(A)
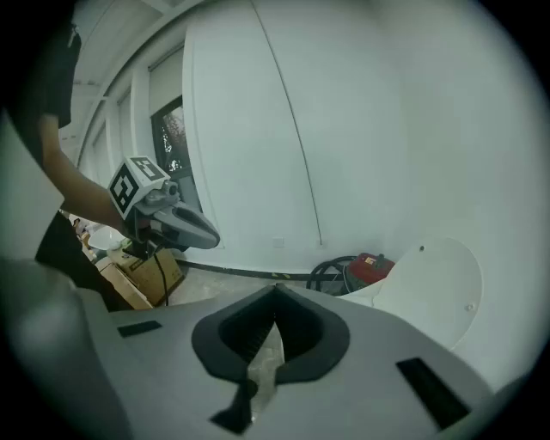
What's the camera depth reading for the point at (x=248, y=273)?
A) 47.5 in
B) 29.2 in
A

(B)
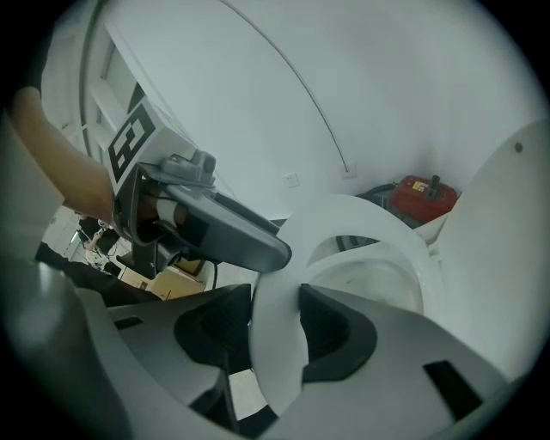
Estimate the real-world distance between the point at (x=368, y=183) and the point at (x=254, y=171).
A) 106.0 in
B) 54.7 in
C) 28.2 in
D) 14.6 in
C

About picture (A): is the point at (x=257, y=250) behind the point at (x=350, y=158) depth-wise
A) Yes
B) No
A

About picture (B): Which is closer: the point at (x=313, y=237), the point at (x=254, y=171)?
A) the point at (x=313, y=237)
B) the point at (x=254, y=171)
A

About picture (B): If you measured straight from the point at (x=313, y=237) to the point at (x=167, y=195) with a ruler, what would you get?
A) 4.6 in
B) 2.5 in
A

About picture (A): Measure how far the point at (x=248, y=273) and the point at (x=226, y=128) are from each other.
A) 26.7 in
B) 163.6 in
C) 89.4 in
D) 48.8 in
D

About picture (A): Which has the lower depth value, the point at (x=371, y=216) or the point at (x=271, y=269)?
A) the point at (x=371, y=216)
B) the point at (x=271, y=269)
A

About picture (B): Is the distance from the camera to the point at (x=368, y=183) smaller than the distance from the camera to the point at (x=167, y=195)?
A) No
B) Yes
A

